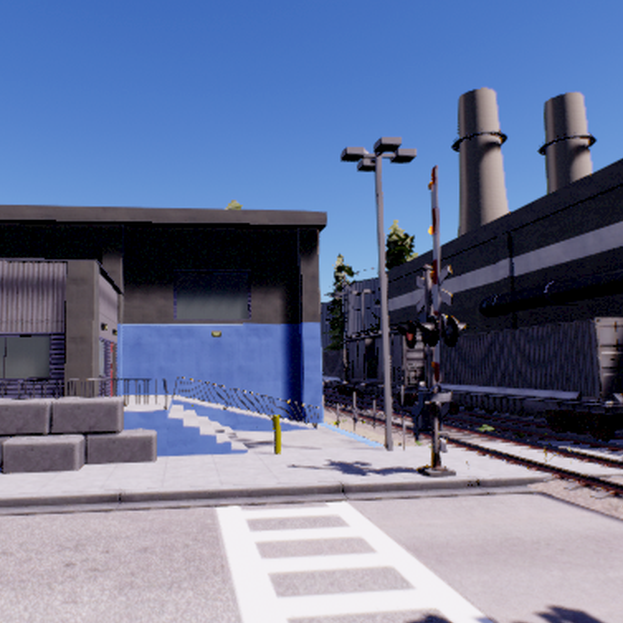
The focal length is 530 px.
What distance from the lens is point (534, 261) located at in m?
29.1

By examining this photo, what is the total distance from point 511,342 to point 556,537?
1394 centimetres

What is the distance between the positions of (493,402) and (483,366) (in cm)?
176

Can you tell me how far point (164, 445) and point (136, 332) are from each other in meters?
11.0

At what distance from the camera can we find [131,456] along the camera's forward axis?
1470cm

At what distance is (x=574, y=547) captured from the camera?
30.0ft

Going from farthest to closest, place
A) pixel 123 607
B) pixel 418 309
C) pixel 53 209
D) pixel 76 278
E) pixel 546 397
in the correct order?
pixel 53 209
pixel 546 397
pixel 76 278
pixel 418 309
pixel 123 607

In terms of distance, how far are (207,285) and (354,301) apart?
34379mm

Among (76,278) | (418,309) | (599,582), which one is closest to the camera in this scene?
(599,582)

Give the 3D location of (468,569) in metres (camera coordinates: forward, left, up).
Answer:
(8.03, -2.22, -3.76)

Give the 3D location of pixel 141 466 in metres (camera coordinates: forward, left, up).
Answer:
(14.11, 4.75, -4.32)

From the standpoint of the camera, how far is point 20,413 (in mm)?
14075

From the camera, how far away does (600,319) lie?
1847 cm

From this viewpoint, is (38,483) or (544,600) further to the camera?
(38,483)

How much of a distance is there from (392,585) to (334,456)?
28.7 ft

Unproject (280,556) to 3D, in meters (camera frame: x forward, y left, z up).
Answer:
(8.31, 0.53, -3.86)

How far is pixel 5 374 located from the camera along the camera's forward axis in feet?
54.5

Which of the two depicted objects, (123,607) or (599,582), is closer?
(123,607)

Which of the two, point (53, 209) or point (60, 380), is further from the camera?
point (53, 209)

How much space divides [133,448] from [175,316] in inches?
479

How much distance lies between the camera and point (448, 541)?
9281 mm

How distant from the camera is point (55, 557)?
311 inches

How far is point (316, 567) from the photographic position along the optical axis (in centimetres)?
788
